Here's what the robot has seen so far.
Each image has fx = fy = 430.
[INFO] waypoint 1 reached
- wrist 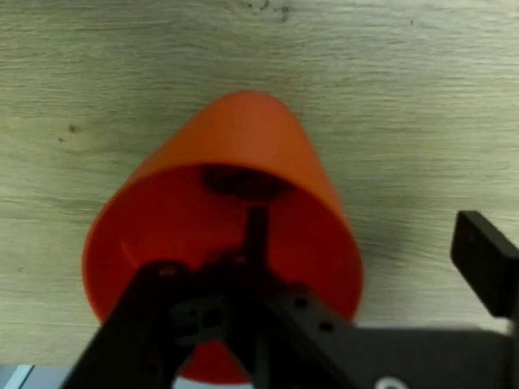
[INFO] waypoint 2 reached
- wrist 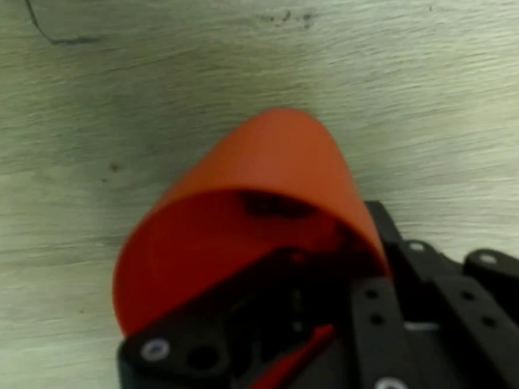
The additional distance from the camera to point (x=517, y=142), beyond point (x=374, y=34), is 3.5 cm.
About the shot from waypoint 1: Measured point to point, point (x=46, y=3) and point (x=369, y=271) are 24.0 cm apart.
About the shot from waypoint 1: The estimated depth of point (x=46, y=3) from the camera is 21.7 cm.
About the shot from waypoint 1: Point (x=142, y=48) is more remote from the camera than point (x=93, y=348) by 13.8 cm.
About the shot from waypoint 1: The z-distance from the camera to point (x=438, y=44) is 21.5 cm.
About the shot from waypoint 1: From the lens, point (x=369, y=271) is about 28.4 cm away.
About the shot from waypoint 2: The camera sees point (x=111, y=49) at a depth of 21.8 cm.
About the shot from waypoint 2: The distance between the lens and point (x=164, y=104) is 23.3 cm.
